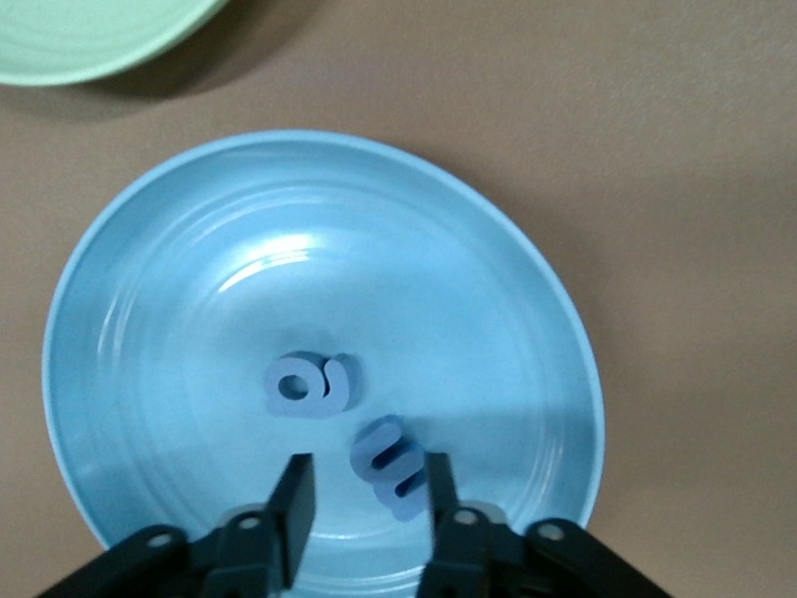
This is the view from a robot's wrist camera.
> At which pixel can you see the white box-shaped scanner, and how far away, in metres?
No white box-shaped scanner in view, so I can't say.
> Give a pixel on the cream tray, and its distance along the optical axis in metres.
I can't spot any cream tray.
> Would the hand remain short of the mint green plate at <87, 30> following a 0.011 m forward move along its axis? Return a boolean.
true
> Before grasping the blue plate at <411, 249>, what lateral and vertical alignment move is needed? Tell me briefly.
Shift 0.015 m right and 0.076 m up.
